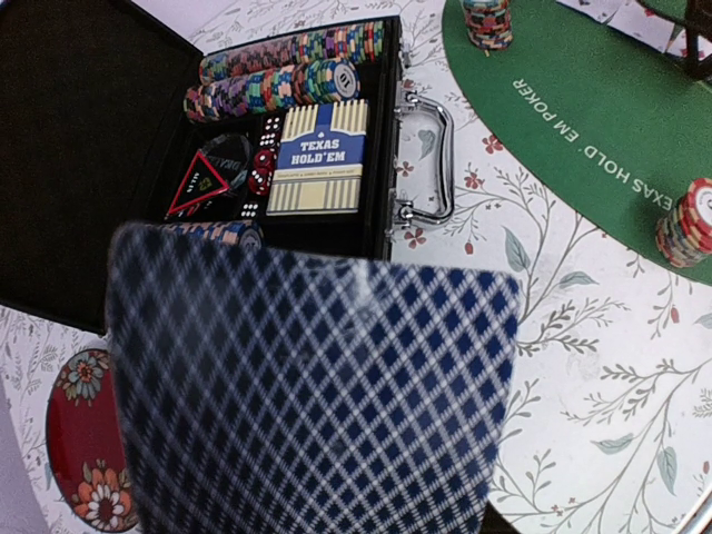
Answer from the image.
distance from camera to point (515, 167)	24.2 cm
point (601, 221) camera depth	21.2 cm
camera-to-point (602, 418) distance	17.6 cm
